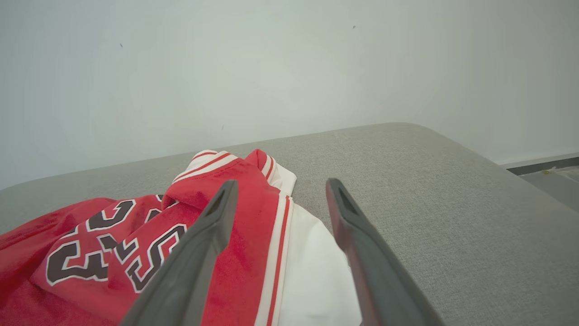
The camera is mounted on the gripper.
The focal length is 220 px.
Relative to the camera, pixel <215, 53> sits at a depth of 55.3 cm.
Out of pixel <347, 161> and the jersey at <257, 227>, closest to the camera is the jersey at <257, 227>.
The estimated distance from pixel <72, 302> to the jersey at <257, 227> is 16.6 cm.
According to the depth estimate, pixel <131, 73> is 56.0 cm from the camera.
